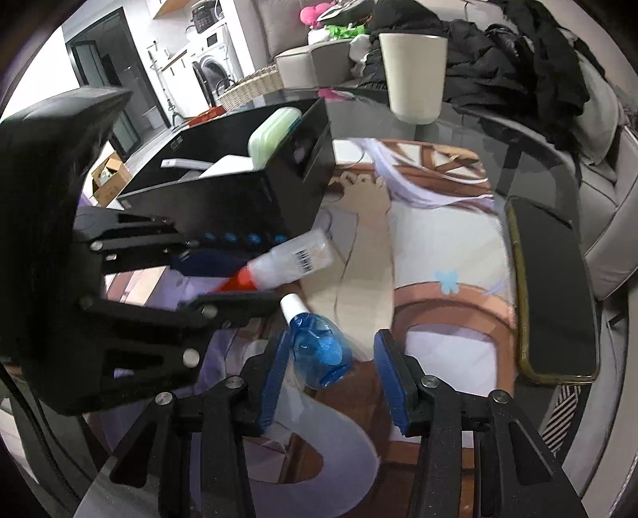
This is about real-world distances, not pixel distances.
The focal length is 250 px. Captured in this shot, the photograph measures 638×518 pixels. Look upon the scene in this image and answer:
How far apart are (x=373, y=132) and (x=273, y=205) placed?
21.3cm

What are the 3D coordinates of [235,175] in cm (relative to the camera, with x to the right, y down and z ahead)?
(-5.0, -5.3, 11.3)

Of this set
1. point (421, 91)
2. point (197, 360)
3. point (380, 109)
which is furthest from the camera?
point (380, 109)

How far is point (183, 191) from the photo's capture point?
0.127m

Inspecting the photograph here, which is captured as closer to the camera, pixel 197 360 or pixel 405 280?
pixel 197 360

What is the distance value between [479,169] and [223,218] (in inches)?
9.30

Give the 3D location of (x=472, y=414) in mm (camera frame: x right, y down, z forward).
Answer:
(48, 46, 62)

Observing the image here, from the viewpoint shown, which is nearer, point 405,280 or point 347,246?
point 405,280

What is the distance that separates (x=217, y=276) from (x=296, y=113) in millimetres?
118

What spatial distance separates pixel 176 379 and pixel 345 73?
1027 millimetres

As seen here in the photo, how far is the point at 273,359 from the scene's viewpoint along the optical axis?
0.091m

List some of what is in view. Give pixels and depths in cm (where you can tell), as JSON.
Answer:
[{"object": "cream cup", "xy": [415, 72]}, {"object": "mat", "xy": [439, 247], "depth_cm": 15.5}, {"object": "white cap", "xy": [293, 307], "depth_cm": 13.5}, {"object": "dark phone", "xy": [554, 287]}]

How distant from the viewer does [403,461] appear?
93mm

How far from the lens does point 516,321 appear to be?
11.8 centimetres

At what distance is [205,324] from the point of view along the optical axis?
9.8 centimetres

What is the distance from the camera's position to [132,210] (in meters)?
0.162

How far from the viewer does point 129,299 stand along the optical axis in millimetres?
179

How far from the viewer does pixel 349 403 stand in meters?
0.114
